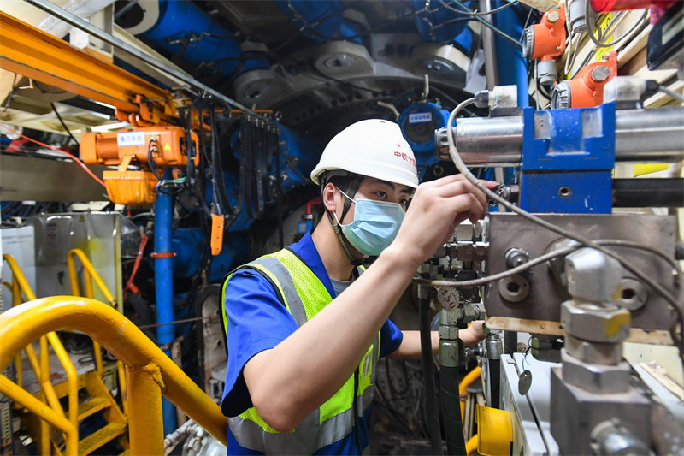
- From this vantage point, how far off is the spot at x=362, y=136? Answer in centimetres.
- ~149.2 centimetres.
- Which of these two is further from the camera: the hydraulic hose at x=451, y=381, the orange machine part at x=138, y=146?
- The orange machine part.
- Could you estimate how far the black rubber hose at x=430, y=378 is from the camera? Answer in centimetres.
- ~114.9 centimetres.
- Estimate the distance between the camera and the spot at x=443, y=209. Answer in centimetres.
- ~83.5 centimetres.
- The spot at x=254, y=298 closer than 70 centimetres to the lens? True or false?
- False.
